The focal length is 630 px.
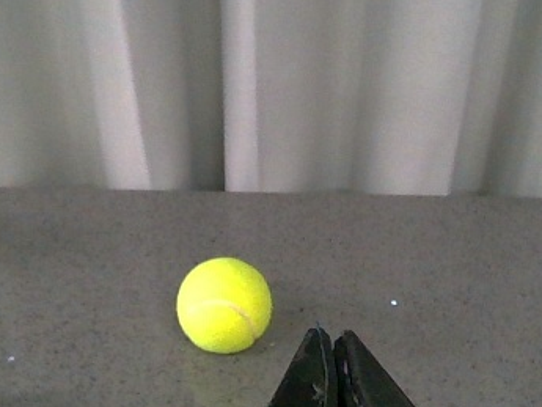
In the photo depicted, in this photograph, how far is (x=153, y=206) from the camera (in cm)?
62.9

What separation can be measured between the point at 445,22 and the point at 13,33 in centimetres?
39.5

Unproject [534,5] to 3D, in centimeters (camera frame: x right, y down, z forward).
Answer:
(24.7, -18.6, 58.6)

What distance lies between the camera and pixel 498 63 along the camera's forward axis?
61.3 cm

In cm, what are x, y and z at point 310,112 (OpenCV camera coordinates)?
(3.9, -9.1, 62.4)

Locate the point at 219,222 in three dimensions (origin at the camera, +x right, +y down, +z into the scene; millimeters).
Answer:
(-50, 18, 605)

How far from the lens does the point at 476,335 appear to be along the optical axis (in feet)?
1.57

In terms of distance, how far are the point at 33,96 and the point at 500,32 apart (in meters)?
0.46

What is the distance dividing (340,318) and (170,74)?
0.28 metres

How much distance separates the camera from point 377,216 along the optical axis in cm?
62.1

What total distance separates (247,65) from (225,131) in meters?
0.09

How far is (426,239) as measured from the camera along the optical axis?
588 millimetres

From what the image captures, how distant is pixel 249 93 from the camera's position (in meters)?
0.58

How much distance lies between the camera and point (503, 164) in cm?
68.0

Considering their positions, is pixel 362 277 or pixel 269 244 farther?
pixel 269 244

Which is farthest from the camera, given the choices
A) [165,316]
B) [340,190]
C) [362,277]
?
[340,190]

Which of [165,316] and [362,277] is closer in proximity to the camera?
[165,316]

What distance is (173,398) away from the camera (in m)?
0.42

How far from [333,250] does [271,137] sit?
131 millimetres

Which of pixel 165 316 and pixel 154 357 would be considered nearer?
pixel 154 357

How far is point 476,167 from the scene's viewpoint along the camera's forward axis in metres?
0.68

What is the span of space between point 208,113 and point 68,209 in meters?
0.17

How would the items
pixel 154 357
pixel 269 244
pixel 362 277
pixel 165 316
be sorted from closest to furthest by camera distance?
pixel 154 357
pixel 165 316
pixel 362 277
pixel 269 244
